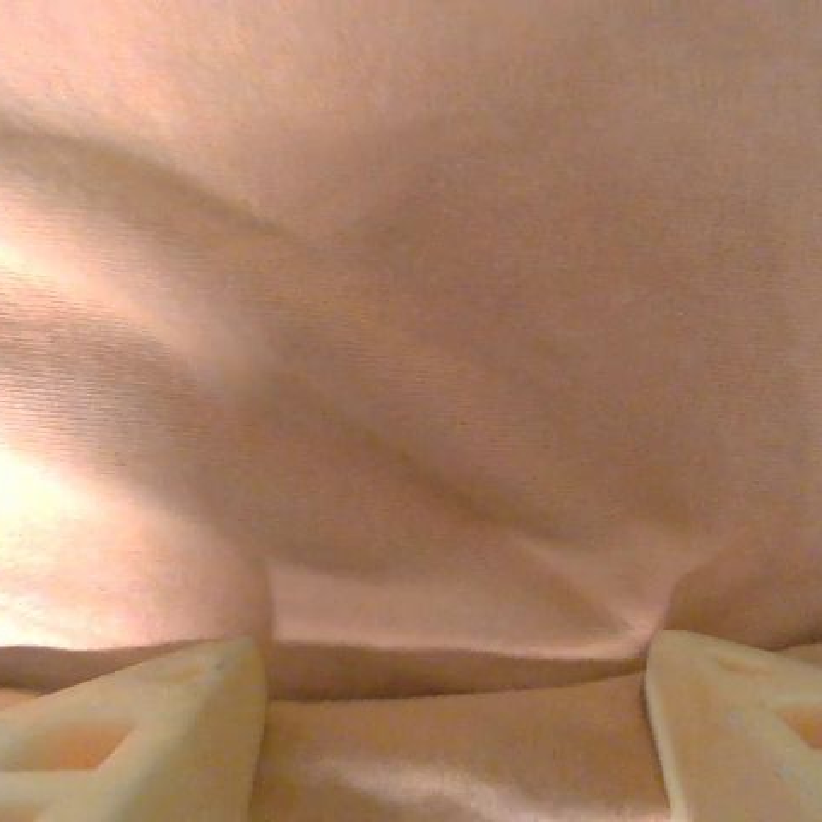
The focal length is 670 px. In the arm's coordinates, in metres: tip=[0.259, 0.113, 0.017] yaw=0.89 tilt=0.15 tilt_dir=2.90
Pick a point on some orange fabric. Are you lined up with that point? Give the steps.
Orange fabric: pixel (430, 346)
Going straight down, the gripper lands at: (459, 638)
Error right in the image: about -0.003 m
Error up in the image: about 0.044 m
Image right, in the arm's axes = (cos(yaw), sin(yaw)) = (cos(0.89), sin(0.89)) = (0.629, 0.777)
Image up, in the arm's axes = (-sin(yaw), cos(yaw)) = (-0.777, 0.629)
Move = error right * image right + error up * image up = -0.003 * (0.629, 0.777) + 0.044 * (-0.777, 0.629) = (-0.036, 0.025) m
Target = tip + move = (0.259, 0.113) + (-0.036, 0.025) = (0.223, 0.138) m
Length of the move = sqrt((-0.036)^2 + 0.025^2) = 0.044 m
Lined up (within 0.02 m)? 0.044 >= 0.02, so no
